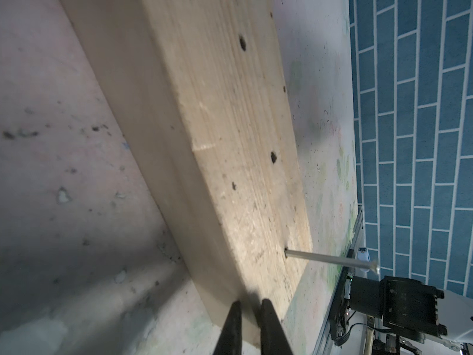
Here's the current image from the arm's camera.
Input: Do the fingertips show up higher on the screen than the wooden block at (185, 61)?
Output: No.
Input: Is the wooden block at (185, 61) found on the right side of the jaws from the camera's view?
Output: No.
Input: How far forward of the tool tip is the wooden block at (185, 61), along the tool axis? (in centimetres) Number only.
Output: 1.4
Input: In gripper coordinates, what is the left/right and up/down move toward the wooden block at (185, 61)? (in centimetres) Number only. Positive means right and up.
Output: [-2.2, 9.4]
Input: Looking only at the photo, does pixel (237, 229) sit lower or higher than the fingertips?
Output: Higher.
